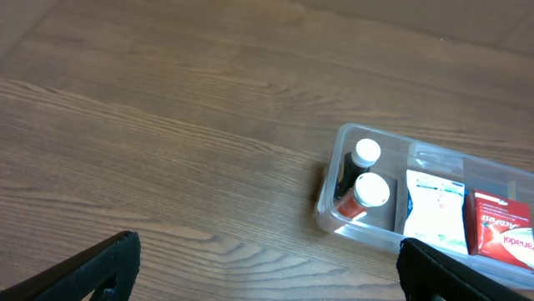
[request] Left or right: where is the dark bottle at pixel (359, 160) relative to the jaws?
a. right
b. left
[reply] a.
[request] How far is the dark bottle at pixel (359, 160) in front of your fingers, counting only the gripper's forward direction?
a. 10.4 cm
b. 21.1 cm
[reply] b.
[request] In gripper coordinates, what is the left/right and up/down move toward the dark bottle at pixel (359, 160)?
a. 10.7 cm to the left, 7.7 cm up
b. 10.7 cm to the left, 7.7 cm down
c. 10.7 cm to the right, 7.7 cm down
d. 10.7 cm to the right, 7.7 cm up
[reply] c.
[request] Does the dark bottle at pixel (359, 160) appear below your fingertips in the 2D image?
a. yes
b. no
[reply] b.
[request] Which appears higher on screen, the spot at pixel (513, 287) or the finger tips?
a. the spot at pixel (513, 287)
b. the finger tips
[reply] b.
